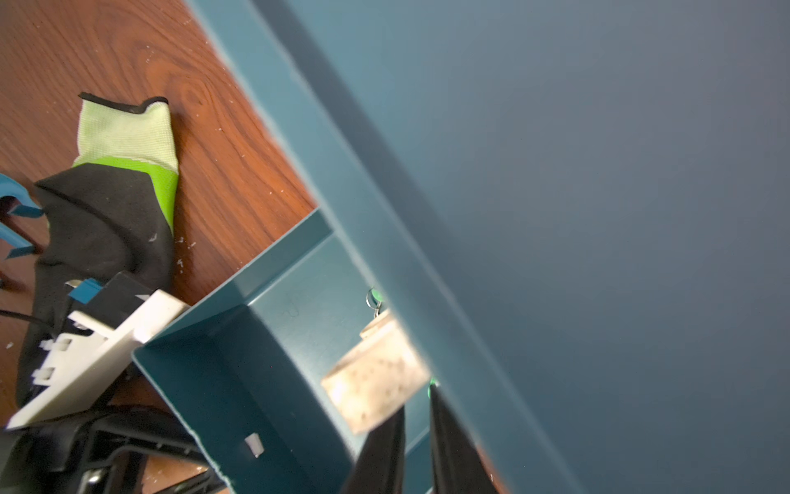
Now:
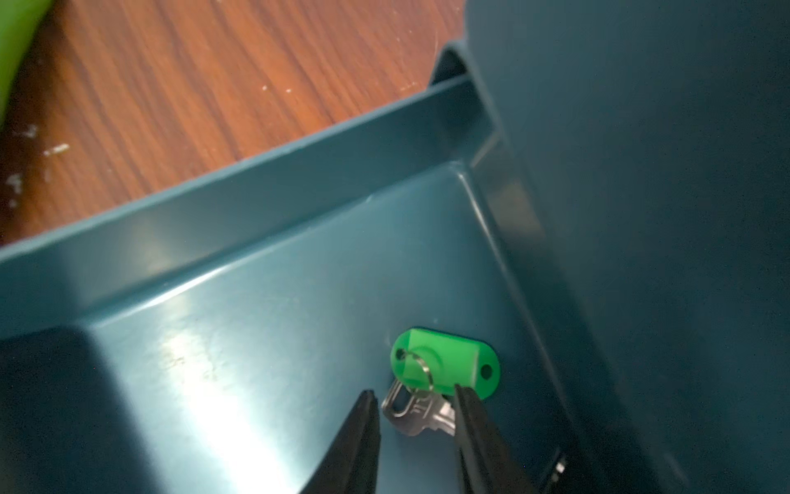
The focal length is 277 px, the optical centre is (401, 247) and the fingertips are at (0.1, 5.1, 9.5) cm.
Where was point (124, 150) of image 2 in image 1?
[217, 238]
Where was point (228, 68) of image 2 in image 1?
[253, 188]
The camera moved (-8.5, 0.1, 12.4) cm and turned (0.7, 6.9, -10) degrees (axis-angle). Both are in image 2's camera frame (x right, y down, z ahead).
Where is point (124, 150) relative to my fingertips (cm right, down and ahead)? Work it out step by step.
In image 1: (217, 238)
Lens distortion: small, but non-square pixels can throw off triangulation
Depth ≈ 11.7 cm
Right of the camera ≈ -11.8 cm
Down from the camera ≈ -3.9 cm
Offset = (right, down, depth) - fingertips = (-11.8, -3.9, 11.7) - (0.1, 5.1, 9.5) = (-11.9, -9.0, 2.2) cm
Between the fingers? no
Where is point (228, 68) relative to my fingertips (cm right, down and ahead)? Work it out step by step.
In image 1: (253, 188)
Lens distortion: small
Corrected for the turn = (253, 188) rotated by (-0.7, -6.9, 10) degrees = (221, 158)
Parallax in y = 158 - 68 = 90 px
Pixels from centre = 158 - 247 = -89 px
Depth = (focal length × move down - pixels from centre × move ahead) / parallax = (277 × 0.1 - (-89) × 12.4) / 90 = (27.7 - (-1103.6)) / 90 = 1131.3 / 90 = 12.6 cm
Right of the camera ≈ -7.9 cm
Down from the camera ≈ -7.6 cm
Offset = (right, down, depth) - fingertips = (-7.9, -7.6, 12.6) - (0.1, 5.1, 9.5) = (-8.0, -12.7, 3.1) cm
Between the fingers? no
